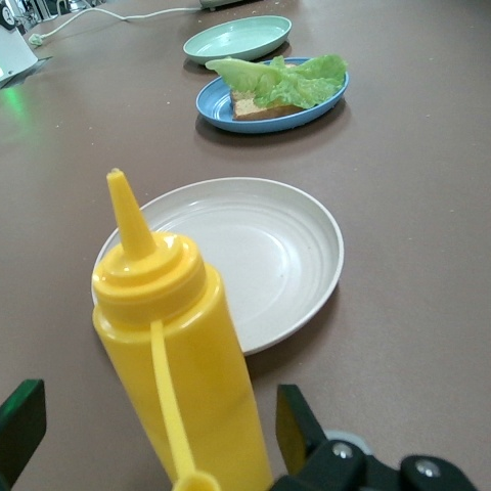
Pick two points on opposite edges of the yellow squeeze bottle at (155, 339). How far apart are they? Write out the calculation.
Real size ≈ 4.7 cm
Edges: (107, 353), (230, 318)
Size in the image = √((230 − 107)² + (353 − 318)²) = 128 px
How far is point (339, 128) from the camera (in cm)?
45.6
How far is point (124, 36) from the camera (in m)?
1.023
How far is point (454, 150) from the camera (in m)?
0.380
